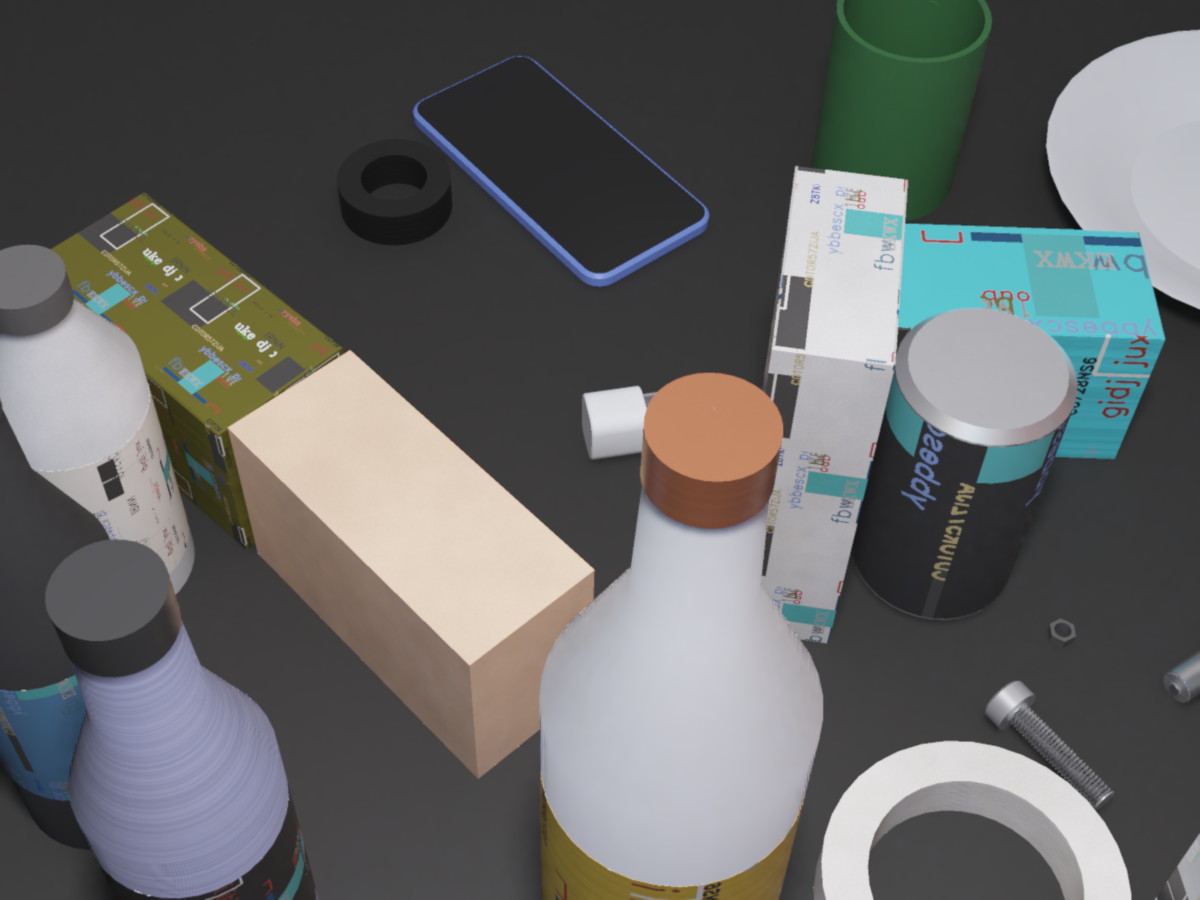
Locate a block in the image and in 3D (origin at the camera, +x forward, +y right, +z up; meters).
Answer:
(410, 555), at (0.604, -0.068, -0.038)

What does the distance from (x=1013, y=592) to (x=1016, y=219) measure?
8.79 inches

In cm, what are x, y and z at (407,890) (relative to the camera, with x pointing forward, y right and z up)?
(61.4, -7.0, -16.0)

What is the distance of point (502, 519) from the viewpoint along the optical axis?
2.018 ft

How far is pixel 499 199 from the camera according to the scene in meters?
0.832

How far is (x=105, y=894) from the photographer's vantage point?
0.610 meters

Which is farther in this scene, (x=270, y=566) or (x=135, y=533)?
(x=270, y=566)

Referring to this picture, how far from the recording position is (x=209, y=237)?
0.817m

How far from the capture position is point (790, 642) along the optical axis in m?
0.433

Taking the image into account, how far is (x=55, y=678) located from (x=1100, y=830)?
0.365 m

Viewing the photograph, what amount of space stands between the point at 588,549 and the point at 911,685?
0.470 ft

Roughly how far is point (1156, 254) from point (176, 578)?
0.479 m

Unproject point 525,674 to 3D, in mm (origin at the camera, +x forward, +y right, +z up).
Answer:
(615, -27, -81)

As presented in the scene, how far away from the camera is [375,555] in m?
0.604

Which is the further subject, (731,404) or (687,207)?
(687,207)

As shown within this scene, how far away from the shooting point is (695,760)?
42.0cm

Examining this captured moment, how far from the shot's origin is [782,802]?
44.2 cm

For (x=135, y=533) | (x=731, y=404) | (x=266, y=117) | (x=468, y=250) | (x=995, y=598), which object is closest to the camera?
(x=731, y=404)
